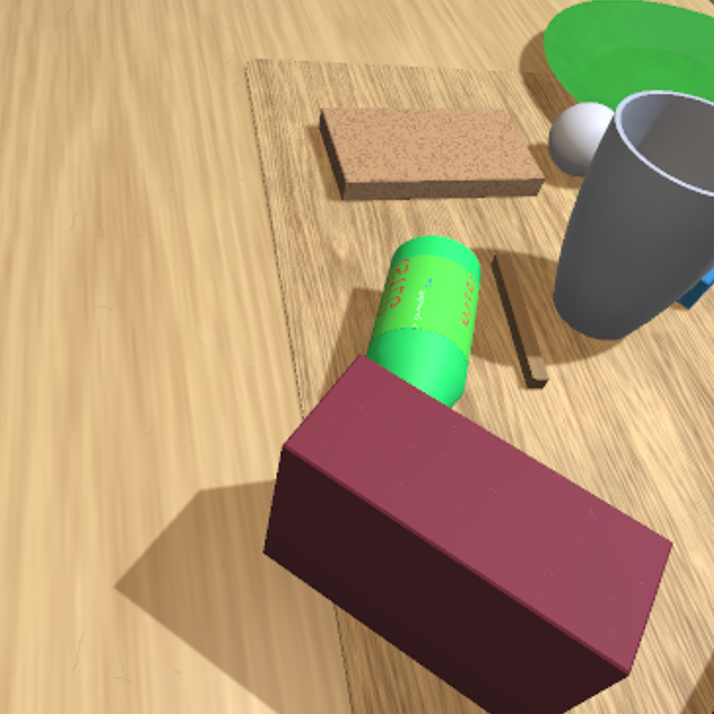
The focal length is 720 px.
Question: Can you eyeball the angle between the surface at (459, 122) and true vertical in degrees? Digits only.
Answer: 90

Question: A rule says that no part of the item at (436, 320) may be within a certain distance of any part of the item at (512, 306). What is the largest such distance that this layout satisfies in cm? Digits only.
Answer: 2.5

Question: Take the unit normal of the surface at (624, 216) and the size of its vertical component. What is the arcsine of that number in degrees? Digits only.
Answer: 3

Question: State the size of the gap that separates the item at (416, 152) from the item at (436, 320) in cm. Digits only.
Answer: 7.2

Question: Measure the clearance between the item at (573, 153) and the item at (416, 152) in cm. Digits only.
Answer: 1.5

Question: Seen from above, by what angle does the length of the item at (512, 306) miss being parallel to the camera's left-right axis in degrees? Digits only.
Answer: 84

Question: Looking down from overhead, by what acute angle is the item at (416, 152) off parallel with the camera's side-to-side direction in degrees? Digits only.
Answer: 13

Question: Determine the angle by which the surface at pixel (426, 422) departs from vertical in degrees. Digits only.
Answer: 90

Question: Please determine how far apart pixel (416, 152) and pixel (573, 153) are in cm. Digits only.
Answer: 10.2

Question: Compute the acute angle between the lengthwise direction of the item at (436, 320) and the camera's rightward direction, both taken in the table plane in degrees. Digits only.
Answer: 78

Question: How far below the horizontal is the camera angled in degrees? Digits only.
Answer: 51

